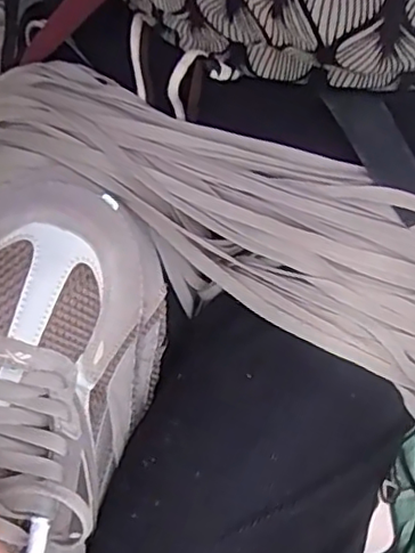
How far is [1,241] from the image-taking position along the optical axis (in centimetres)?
30.9

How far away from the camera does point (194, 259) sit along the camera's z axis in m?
0.350

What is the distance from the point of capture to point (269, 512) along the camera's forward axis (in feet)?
0.928

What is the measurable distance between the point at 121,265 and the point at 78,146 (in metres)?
0.071

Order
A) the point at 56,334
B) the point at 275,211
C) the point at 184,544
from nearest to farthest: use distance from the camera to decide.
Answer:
the point at 184,544
the point at 56,334
the point at 275,211

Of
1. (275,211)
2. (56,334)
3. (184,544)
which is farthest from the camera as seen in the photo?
(275,211)

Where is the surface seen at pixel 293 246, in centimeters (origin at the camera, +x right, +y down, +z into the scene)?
(4.5, -1.5, 33.4)

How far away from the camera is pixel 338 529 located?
0.990 feet

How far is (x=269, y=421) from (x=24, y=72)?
0.246 meters

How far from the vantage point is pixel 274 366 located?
314mm

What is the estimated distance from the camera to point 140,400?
36.7cm

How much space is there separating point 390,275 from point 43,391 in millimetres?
181

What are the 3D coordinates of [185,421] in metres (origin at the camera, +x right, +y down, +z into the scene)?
(-0.011, 0.072, 0.315)

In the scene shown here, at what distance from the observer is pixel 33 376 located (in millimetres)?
301

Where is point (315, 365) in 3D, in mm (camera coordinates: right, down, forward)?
(54, 44, 313)

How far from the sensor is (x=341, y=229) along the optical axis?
33.4 centimetres

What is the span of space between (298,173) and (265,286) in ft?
0.205

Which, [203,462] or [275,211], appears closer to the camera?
[203,462]

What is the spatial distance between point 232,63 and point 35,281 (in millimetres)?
141

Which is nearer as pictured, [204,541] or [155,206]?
[204,541]

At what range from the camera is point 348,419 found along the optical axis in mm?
306

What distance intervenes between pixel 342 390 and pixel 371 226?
0.087 m

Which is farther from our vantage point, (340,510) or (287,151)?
(287,151)
